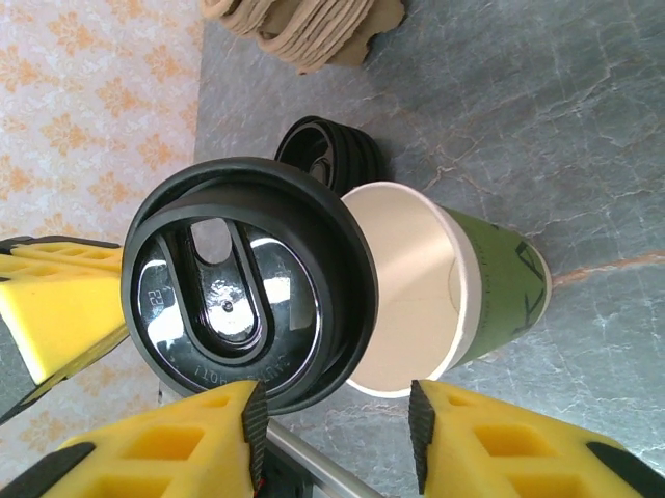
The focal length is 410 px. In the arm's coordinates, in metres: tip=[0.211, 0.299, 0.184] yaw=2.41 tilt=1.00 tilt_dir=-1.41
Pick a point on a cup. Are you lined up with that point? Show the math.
Cup: at (464, 284)
Going straight down, the gripper lands at: (602, 337)
Error right in the image ≈ -0.004 m
Error up in the image ≈ 0.026 m
Image right, in the arm's axes = (cos(yaw), sin(yaw)) = (cos(2.41), sin(2.41)) = (-0.744, 0.668)
Image up, in the arm's axes = (-sin(yaw), cos(yaw)) = (-0.668, -0.744)
Move = error right · image right + error up · image up = -0.004 · (-0.744, 0.668) + 0.026 · (-0.668, -0.744) = (-0.014, -0.022) m
New position = tip + move = (0.211, 0.299) + (-0.014, -0.022) = (0.197, 0.277) m
Length of the move = √((-0.014)² + (-0.022)²) = 0.026 m
Lined up (within 0.02 m)? 0.026 ≥ 0.02, so no
